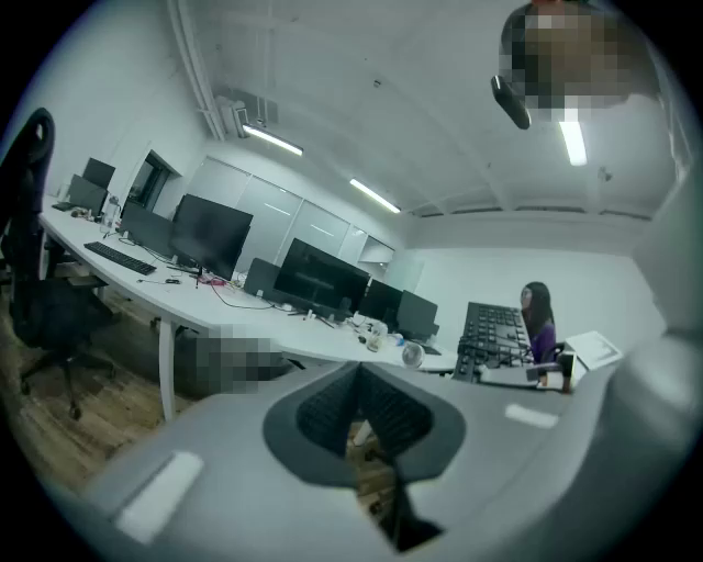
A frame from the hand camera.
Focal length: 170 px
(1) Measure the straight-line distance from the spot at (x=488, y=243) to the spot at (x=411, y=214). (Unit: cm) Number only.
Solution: 250.3
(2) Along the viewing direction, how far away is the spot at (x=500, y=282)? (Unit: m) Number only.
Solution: 2.222
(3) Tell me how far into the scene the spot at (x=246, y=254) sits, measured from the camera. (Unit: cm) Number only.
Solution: 302.7
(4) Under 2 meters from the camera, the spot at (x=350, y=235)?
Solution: nope
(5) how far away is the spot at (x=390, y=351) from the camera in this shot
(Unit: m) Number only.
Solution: 1.103
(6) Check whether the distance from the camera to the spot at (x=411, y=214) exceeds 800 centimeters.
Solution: nope
